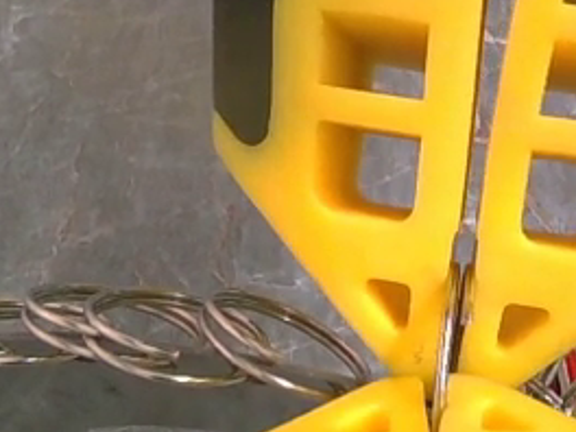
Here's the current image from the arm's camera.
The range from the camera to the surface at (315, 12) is 8.1 cm.
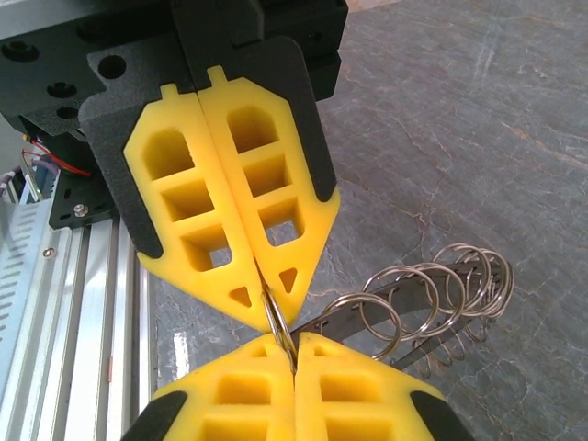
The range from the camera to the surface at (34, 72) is 8.6 cm.
